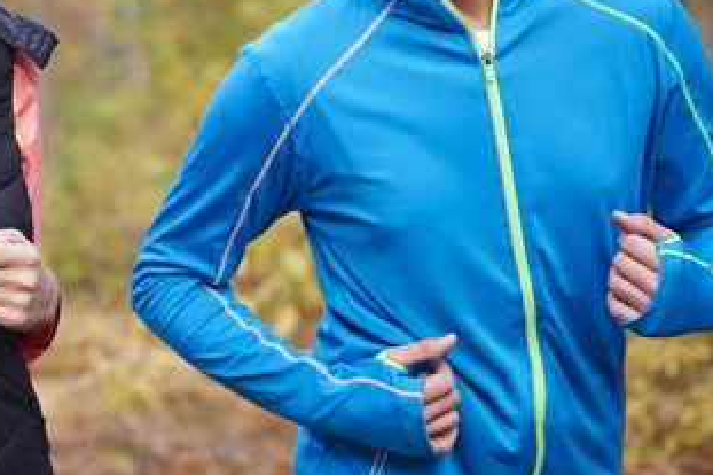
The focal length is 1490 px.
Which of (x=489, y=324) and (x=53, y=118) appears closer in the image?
(x=489, y=324)

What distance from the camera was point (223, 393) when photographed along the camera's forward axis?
40.6 feet

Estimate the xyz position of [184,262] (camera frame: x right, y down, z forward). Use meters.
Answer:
(-0.38, 0.06, 3.26)

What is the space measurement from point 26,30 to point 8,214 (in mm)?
427

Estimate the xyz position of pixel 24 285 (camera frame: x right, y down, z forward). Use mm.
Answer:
(-645, 94, 2869)

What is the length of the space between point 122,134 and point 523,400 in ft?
56.0

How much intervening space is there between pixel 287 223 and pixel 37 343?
6.04 metres

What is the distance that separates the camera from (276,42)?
10.6ft

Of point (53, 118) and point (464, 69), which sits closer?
point (464, 69)

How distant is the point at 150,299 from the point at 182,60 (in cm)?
940

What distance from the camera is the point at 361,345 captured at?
3215 millimetres

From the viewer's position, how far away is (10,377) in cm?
306

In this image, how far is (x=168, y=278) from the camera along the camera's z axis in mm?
3267

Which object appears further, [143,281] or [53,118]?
[53,118]

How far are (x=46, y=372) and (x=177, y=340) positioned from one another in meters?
10.7

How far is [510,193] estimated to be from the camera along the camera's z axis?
316 cm

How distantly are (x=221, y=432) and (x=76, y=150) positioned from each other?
790cm

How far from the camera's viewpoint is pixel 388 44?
325cm

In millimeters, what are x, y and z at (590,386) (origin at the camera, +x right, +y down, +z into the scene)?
(502, 320, 3279)

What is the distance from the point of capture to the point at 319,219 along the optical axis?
3305mm

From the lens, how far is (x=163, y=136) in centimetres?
1423
